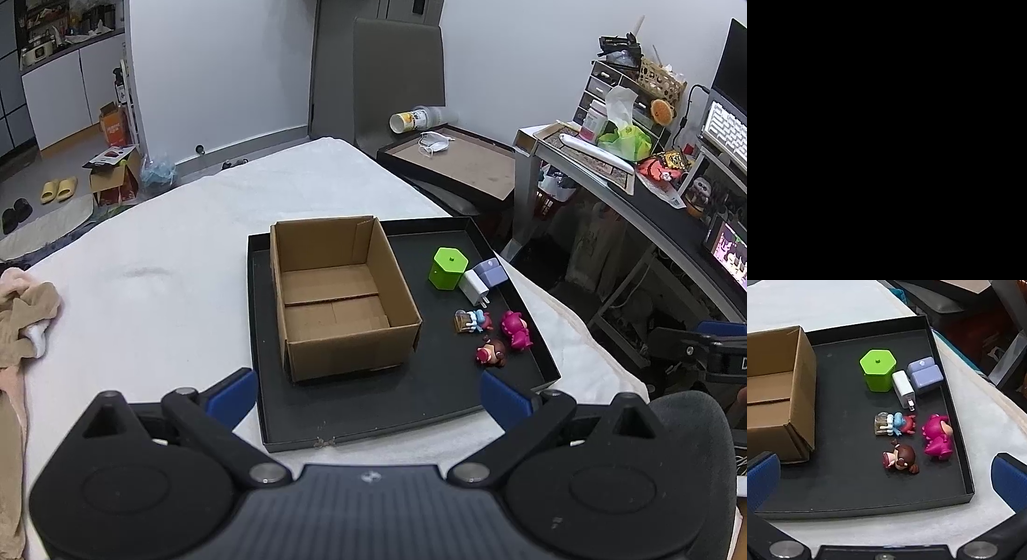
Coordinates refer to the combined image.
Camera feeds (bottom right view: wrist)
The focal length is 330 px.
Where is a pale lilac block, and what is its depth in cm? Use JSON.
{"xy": [924, 372], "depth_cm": 49.8}
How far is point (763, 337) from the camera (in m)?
0.520
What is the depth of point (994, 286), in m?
0.626
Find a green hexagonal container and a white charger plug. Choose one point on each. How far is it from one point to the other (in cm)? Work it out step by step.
Green hexagonal container: at (877, 368), depth ≈ 50.4 cm
White charger plug: at (904, 389), depth ≈ 49.0 cm
Difference in the image plane ≈ 5.0 cm
Depth difference = 50.4 - 49.0 = 1.4 cm
Straight-line distance = sqrt(difference in the image plane^2 + depth difference^2) = sqrt(5.0^2 + 1.4^2) = 5.2 cm
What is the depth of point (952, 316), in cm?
71.4
